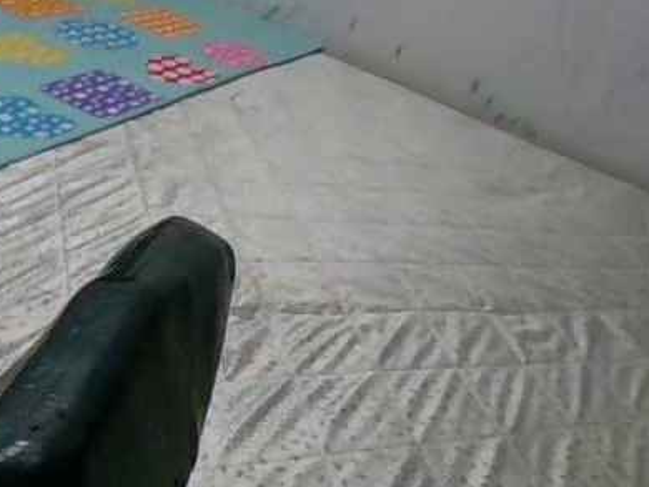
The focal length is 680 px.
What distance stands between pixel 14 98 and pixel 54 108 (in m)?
0.053

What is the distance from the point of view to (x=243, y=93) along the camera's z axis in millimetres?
1196

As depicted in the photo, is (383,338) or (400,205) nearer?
(383,338)

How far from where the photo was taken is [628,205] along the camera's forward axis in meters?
1.207

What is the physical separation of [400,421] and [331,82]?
0.861m

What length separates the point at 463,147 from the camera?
124.5cm

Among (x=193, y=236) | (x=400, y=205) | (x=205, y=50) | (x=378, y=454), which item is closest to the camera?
(x=193, y=236)

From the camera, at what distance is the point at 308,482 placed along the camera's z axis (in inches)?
22.31

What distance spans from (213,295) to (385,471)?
53.7 cm

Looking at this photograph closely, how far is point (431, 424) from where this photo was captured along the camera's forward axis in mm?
649

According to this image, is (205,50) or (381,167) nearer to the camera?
(381,167)

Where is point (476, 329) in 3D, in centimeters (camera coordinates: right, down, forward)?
(18.0, 10.2, 79.1)

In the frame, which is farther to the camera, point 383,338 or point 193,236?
point 383,338

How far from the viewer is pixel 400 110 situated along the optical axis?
1319mm

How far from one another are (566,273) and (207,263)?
0.931 m

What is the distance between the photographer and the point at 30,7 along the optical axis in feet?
4.125

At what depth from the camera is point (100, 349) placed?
0.067 m

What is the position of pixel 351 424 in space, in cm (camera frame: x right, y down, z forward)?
(2.6, 16.6, 62.7)

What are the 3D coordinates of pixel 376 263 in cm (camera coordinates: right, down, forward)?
(6.7, 2.5, 85.8)

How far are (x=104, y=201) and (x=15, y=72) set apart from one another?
35.4cm

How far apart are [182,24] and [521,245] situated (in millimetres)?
818

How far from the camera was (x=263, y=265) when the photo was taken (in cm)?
80.2

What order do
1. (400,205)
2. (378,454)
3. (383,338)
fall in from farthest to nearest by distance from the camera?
(400,205) > (383,338) > (378,454)
